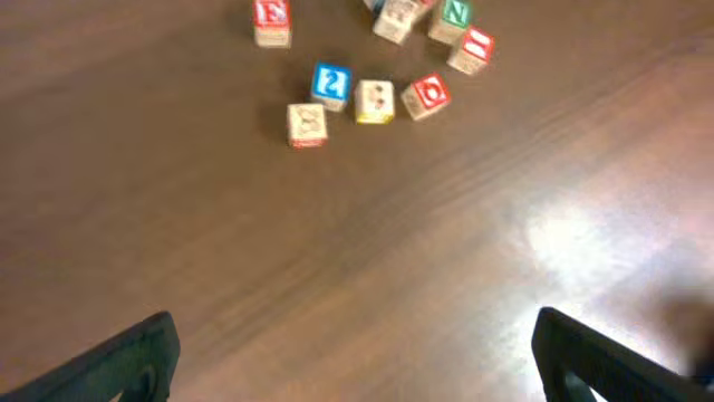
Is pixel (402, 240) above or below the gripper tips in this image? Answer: Above.
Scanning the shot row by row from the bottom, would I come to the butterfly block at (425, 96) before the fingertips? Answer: No.
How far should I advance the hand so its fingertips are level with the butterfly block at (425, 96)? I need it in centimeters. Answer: Approx. 28.0cm.
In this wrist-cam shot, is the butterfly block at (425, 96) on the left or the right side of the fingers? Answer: Right.
